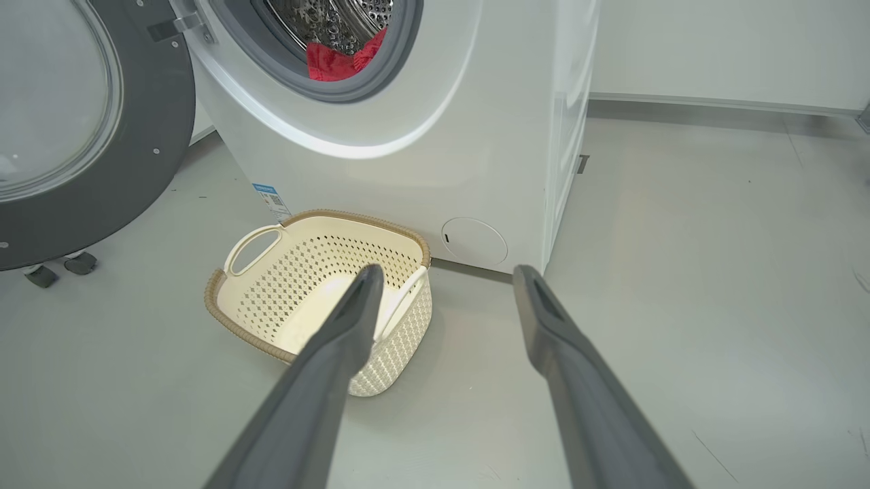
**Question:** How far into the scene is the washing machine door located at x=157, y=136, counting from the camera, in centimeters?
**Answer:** 42.7cm.

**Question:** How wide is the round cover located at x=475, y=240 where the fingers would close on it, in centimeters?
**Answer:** 10.0cm.

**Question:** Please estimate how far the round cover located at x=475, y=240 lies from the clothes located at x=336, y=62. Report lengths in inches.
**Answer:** 12.6in.

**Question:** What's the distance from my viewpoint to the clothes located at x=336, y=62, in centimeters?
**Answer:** 47.1cm.

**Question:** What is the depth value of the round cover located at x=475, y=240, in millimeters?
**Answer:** 492mm.

